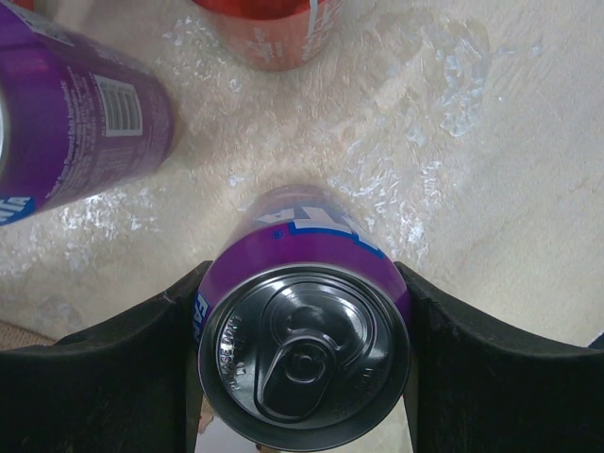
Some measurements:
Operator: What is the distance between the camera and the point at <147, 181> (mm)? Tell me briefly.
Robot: I'd estimate 202 millimeters.
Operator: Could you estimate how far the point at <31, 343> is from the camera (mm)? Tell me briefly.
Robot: Roughly 220 millimeters.
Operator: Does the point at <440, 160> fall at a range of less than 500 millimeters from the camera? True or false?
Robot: True
